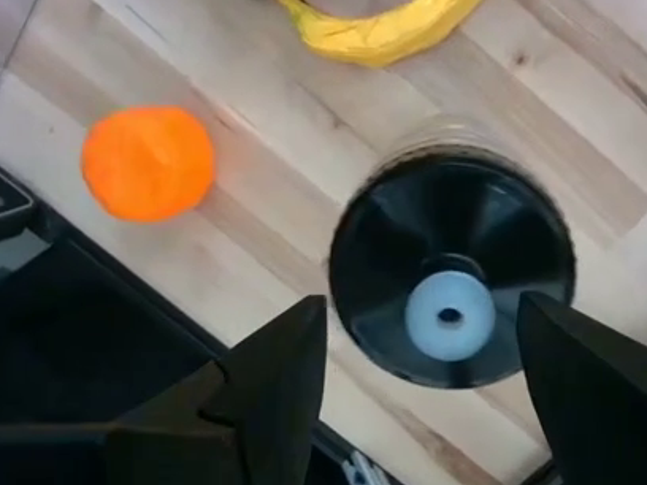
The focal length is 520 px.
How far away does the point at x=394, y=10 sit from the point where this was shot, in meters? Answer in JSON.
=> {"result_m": 0.278}
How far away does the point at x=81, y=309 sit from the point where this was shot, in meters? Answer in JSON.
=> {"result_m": 0.415}
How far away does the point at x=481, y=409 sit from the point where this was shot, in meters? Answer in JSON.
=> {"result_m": 0.370}
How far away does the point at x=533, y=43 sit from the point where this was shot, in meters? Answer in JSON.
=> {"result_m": 0.294}
